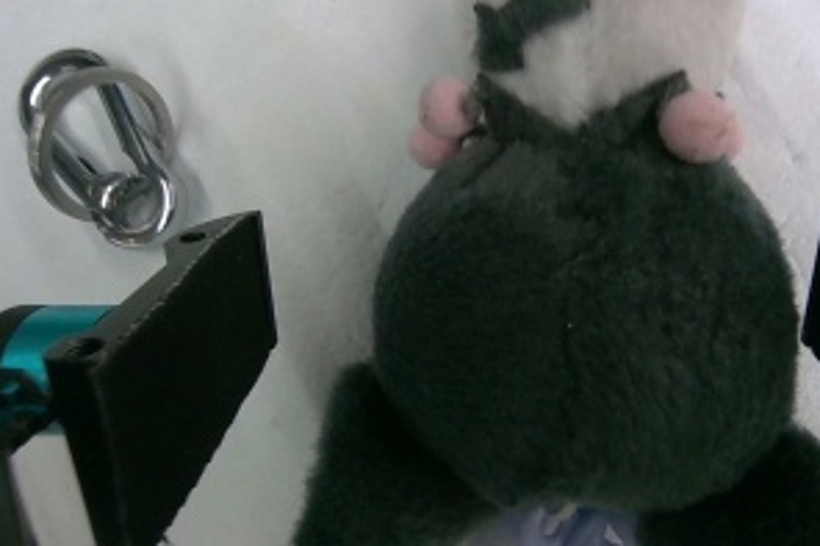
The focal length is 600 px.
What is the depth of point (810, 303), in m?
0.10
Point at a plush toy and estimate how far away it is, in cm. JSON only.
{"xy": [560, 414], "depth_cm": 7.3}
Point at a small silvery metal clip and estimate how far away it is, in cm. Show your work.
Pixel: (128, 203)
Opposite edges: (28, 157), (173, 139)
Size in the image = sqrt((173 - 28)^2 + (157 - 139)^2) = 146 px
True size: about 2.9 cm
Depth = focal length * true size / size in the image = 600 * 2.9 / 146 = 11.9 cm
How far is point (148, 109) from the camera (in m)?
0.13
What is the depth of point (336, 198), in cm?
12.9
